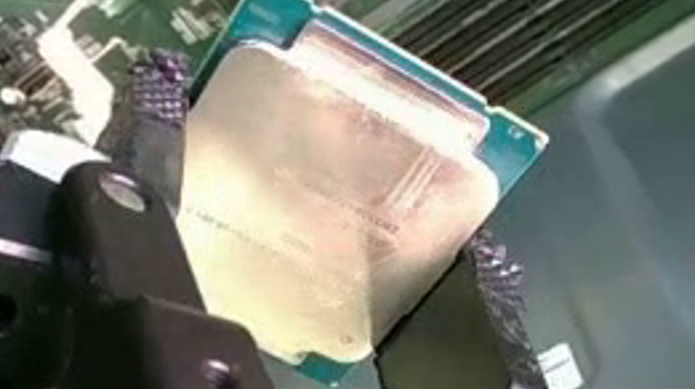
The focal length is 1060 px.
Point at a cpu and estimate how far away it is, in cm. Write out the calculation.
Location: (331, 193)
Endpoints: (187, 111), (445, 266)
Apparent size = sqrt((445 - 187)^2 + (266 - 111)^2) = 301 px
Physical size: about 4.2 cm
Depth = focal length * physical size / apparent size = 1060 * 4.2 / 301 = 14.8 cm
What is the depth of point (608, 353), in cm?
24.2
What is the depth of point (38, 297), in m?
0.11
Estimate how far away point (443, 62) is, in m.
0.32
